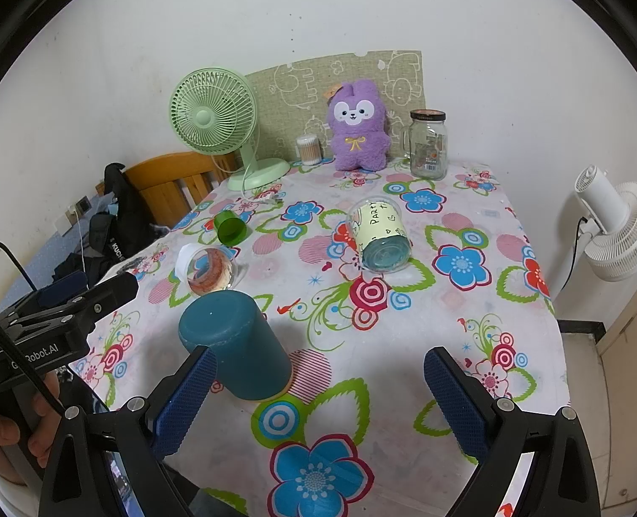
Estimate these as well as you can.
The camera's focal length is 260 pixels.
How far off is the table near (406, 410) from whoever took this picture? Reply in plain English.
The table near (406, 410) lies at roughly 0.186 meters from the camera.
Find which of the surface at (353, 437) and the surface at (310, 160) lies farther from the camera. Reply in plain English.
Comparing how far the surface at (353, 437) and the surface at (310, 160) are from the camera, the farther is the surface at (310, 160).
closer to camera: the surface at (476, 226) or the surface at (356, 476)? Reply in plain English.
Checking the surface at (476, 226) against the surface at (356, 476), the one with less depth is the surface at (356, 476).
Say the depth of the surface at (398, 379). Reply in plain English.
The surface at (398, 379) sits 0.211 meters from the camera.
